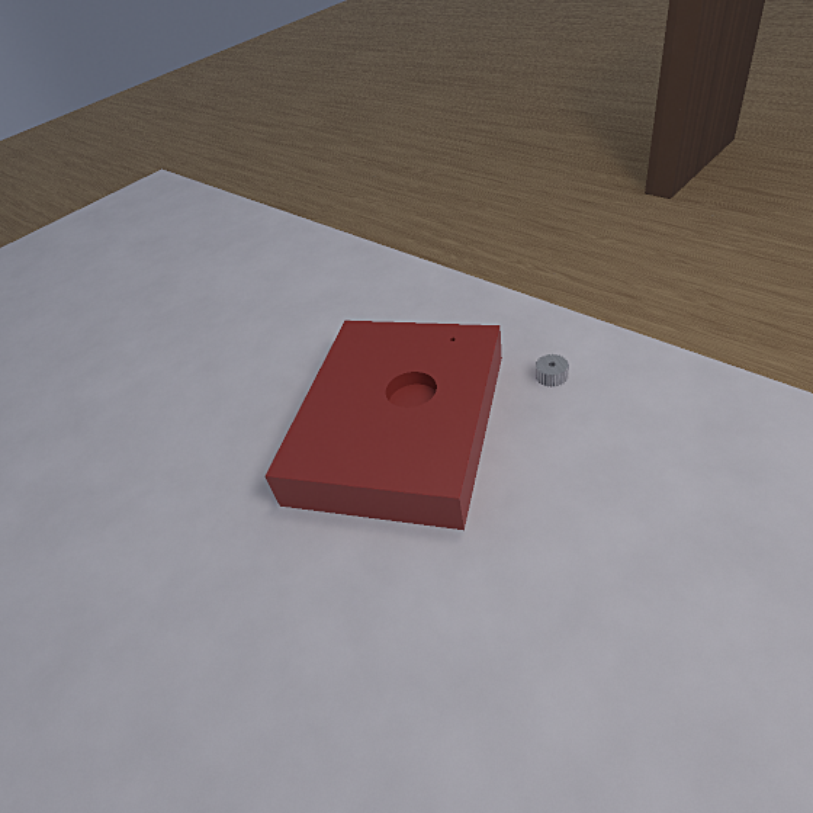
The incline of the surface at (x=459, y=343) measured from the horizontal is 1°.
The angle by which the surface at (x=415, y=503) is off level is 90°.
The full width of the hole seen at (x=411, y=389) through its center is 5 cm.
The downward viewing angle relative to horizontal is 44°.
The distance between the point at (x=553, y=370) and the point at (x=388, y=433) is 17 cm.
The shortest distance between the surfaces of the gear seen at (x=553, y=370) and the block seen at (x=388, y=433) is 4 cm.
